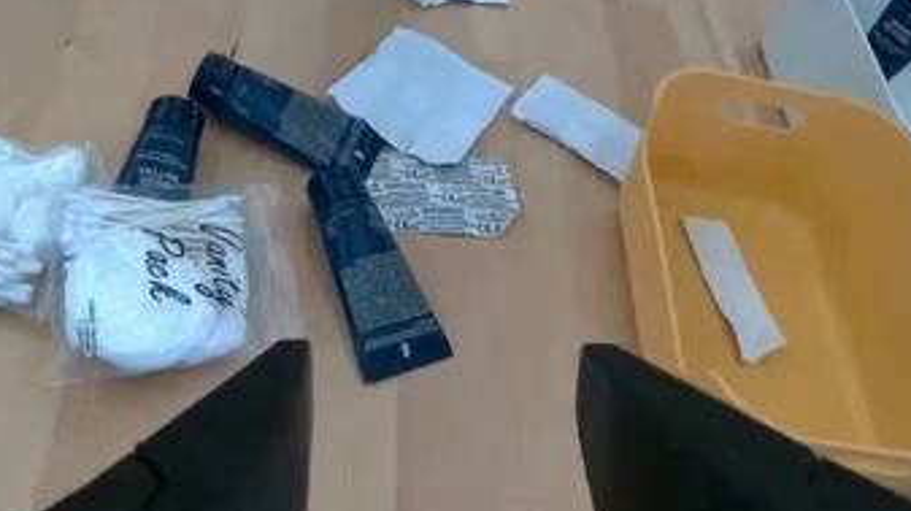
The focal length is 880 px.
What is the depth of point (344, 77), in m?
0.500
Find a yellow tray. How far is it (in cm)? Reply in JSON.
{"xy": [890, 387], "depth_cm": 42.2}
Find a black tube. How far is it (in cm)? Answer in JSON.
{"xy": [396, 331], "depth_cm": 40.0}
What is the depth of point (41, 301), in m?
0.375
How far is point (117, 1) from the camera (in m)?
0.503
